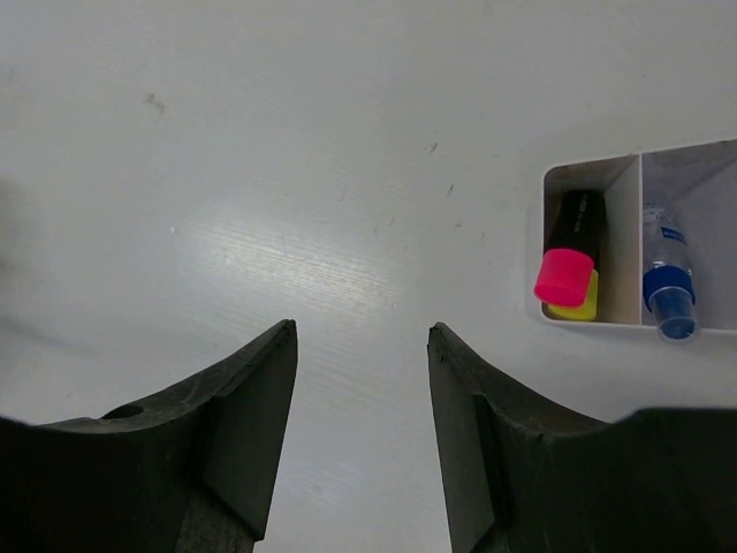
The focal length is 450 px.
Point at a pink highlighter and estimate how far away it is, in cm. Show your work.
Location: (571, 248)
Edges: (548, 241), (596, 254)
Size in pixels = √((596 - 548)² + (254 - 241)²) = 50 px
True size ≈ 2.7 cm
Distance = focal length × true size / size in pixels = 450 × 2.7 / 50 = 24.3 cm
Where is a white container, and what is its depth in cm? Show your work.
Location: (697, 175)
Edges: (637, 154), (637, 326)
Size in pixels = 326 - 154 = 172 px
True size ≈ 9.1 cm
Distance = focal length × true size / size in pixels = 450 × 9.1 / 172 = 23.8 cm
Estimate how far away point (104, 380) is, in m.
0.393
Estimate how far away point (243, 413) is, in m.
0.094
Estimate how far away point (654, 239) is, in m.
0.248
